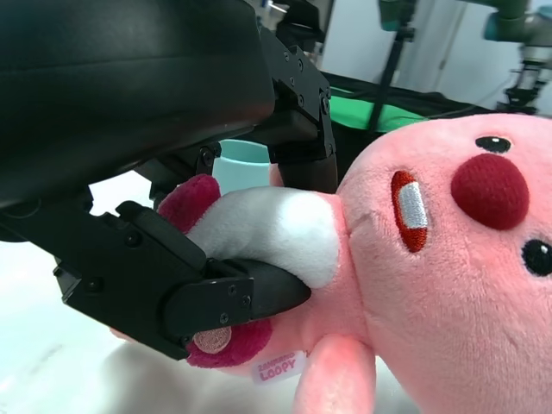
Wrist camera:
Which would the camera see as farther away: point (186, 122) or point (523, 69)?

point (523, 69)

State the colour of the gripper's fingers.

The gripper's fingers are black.

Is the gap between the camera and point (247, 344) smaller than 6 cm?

no

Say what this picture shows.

The picture shows a robotic gripper grasping a pink stuffed toy lying on its side above a white surface.

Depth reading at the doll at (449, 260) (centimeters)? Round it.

9 cm

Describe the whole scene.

A black robotic gripper is holding a pink plush toy with a dark red nose over a white surface. A pale green, cup-like object sits behind the gripper. In the blurry background there are robotic arms or stands, a dark cloth and something bright green.

